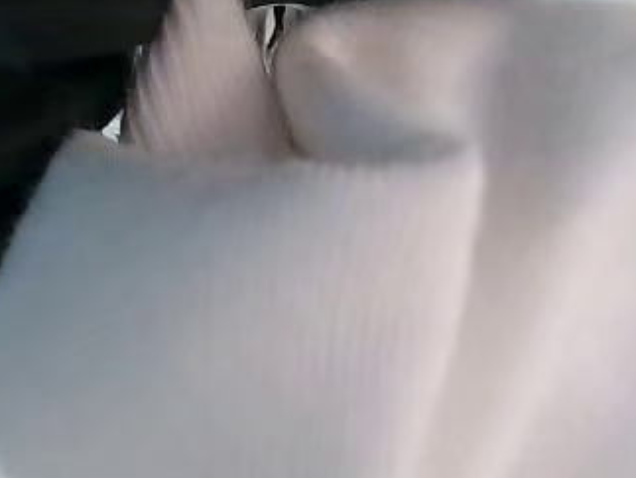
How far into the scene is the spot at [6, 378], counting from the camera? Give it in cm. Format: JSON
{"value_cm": 6.3}
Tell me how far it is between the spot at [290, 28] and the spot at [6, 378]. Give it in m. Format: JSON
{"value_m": 0.051}
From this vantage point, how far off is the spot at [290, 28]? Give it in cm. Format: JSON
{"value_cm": 7.7}
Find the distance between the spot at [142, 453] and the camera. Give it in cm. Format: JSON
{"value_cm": 6.2}
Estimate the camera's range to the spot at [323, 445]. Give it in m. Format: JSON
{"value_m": 0.063}
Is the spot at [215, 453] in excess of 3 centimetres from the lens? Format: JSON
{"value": true}
